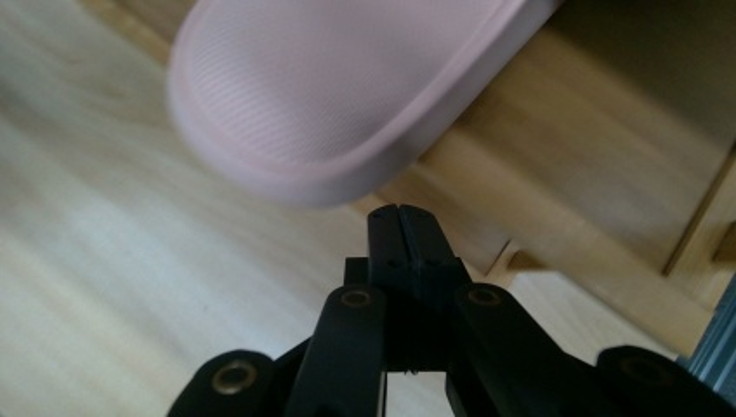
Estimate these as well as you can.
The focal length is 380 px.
The camera is separated from the spot at (349, 216) by 13.0 inches.
Of the spot at (573, 277) and the spot at (118, 306), the camera is farther from the spot at (118, 306).
The spot at (558, 254) appears at a camera distance of 5.4 inches.
